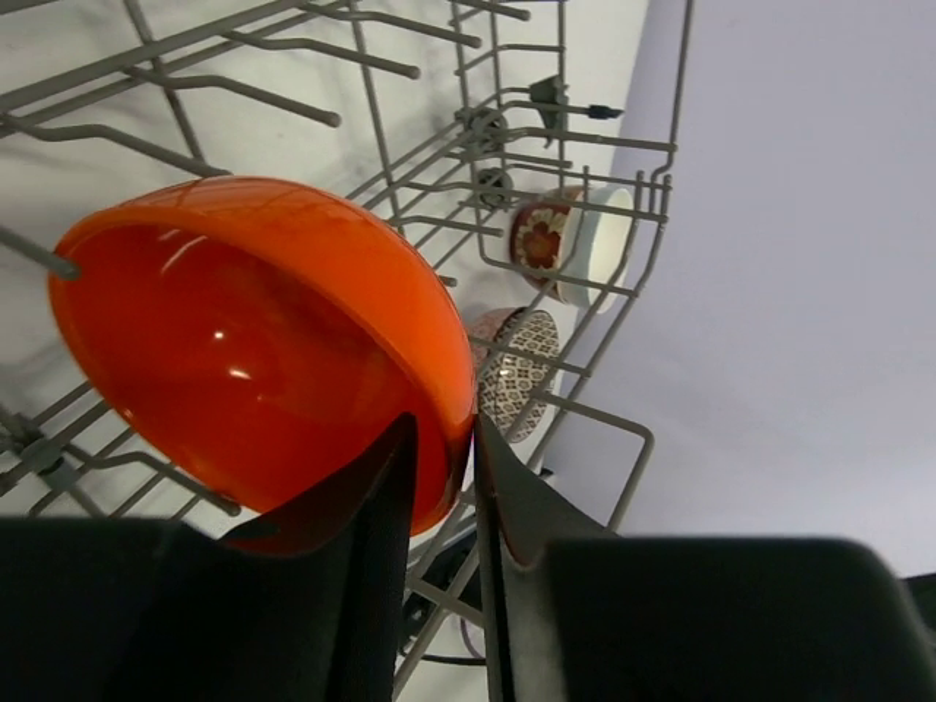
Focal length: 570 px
From the lens, the orange bowl is about 18 cm away.
The orange bowl is approximately 11 cm in width.
